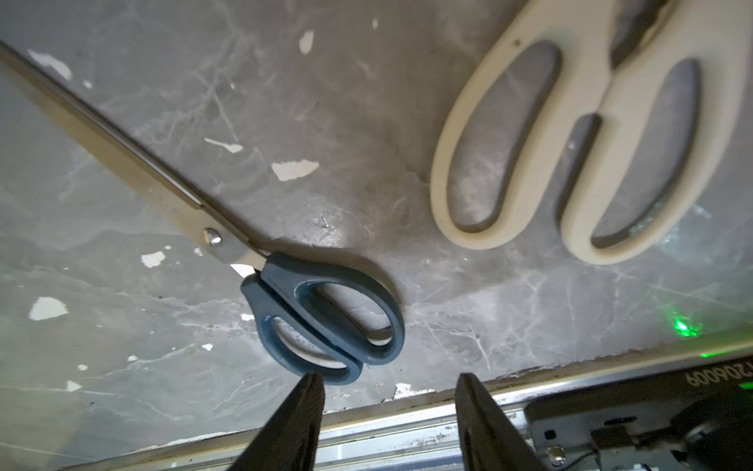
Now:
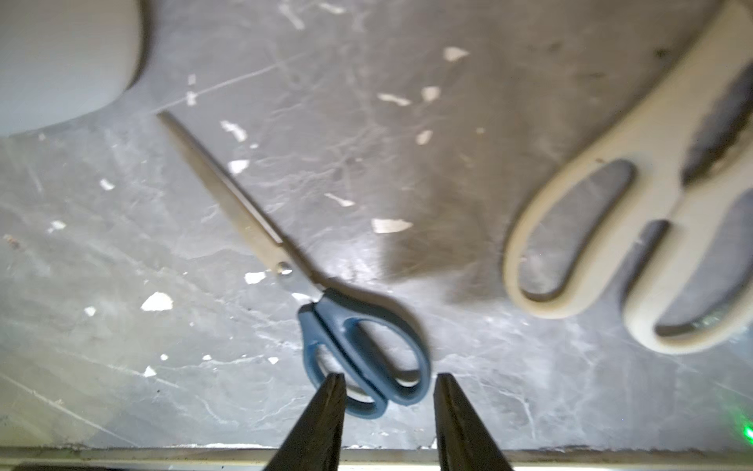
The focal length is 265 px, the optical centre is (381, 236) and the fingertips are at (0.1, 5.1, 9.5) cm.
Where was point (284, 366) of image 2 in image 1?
[222, 350]
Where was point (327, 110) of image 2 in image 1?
[169, 17]
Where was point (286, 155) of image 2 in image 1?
[136, 92]
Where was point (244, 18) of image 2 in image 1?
out of view
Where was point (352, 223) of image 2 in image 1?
[249, 174]
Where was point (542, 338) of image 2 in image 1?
[485, 271]
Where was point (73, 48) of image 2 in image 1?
out of view
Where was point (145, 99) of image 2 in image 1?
out of view
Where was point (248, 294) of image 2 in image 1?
[153, 280]
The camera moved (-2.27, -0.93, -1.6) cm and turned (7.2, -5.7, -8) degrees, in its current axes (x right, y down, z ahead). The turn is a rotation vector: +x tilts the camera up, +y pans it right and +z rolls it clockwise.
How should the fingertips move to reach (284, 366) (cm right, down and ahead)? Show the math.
Match in image 1: (222, 350)
Lens distortion: small
With the camera's turn undone = (222, 350) rotated by (-7.2, 5.7, 8) degrees = (232, 362)
Disparity in x = 232 - 284 = -52 px
Pixels from centre = 232 - 381 = -149 px
Depth = (focal length * move right - pixels from centre * move ahead) / disparity = (265 * (-2.27) - (-149) * (-1.6)) / (-52) = (-601.55 - 238.4) / (-52) = -839.95 / (-52) = 16.2 cm
Right of the camera: about -5.9 cm
Down from the camera: about 7.4 cm
Offset = (right, down, depth) - fingertips = (-5.9, 7.4, 16.2) - (0.1, 5.1, 9.5) = (-6.0, 2.3, 6.7) cm
Between the fingers? no
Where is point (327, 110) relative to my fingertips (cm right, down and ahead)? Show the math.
Match in image 1: (169, 17)
Lens distortion: small
With the camera's turn undone = (169, 17) rotated by (-7.2, 5.7, 8) degrees = (250, 58)
Disparity in x = 250 - 327 = -77 px
Pixels from centre = 250 - 381 = -131 px
Depth = (focal length * move right - pixels from centre * move ahead) / disparity = (265 * (-2.27) - (-131) * (-1.6)) / (-77) = (-601.55 - 209.6) / (-77) = -811.15 / (-77) = 10.5 cm
Right of the camera: about -2.2 cm
Down from the camera: about -4.7 cm
Offset = (right, down, depth) - fingertips = (-2.2, -4.7, 10.5) - (0.1, 5.1, 9.5) = (-2.3, -9.8, 1.0) cm
Between the fingers? no
